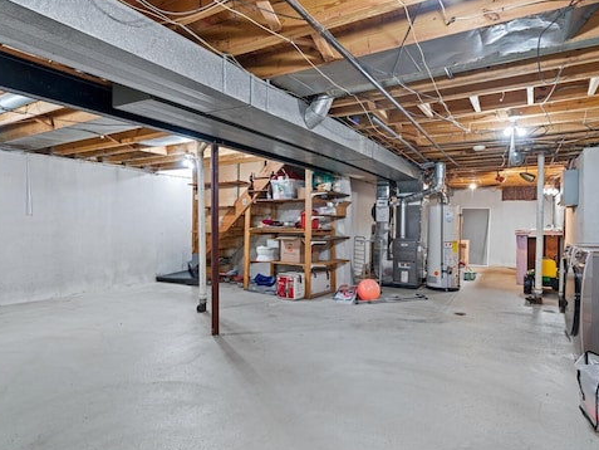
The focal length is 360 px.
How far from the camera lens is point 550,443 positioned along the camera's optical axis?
6.15ft

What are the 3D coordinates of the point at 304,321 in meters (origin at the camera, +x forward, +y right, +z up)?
(4.25, 0.06, -1.13)

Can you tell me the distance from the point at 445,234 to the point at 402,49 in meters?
4.89

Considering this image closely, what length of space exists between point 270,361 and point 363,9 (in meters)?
2.56

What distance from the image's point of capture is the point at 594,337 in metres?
2.47

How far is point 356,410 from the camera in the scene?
2.21 metres

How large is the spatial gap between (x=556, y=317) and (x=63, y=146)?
7.12m

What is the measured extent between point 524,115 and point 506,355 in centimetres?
241

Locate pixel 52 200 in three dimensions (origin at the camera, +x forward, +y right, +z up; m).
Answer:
(5.61, -3.78, 0.37)

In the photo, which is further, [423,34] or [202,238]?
[202,238]

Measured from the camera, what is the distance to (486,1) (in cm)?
189

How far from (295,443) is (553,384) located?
198 centimetres

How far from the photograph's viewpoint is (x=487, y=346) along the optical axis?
341 centimetres

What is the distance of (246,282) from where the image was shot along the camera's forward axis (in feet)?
20.9

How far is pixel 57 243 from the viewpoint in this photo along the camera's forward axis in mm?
5655

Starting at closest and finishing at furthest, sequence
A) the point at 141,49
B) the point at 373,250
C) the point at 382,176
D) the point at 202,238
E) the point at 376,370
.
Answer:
the point at 141,49 → the point at 376,370 → the point at 202,238 → the point at 382,176 → the point at 373,250

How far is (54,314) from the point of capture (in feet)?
14.8

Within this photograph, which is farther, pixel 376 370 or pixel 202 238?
pixel 202 238

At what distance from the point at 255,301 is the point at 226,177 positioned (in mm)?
2954

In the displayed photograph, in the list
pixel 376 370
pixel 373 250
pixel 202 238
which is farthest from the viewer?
pixel 373 250

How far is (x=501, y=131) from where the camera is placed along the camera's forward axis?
4.28m

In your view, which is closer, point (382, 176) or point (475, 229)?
point (382, 176)

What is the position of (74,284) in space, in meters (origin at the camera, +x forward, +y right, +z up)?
(5.88, -3.61, -0.96)
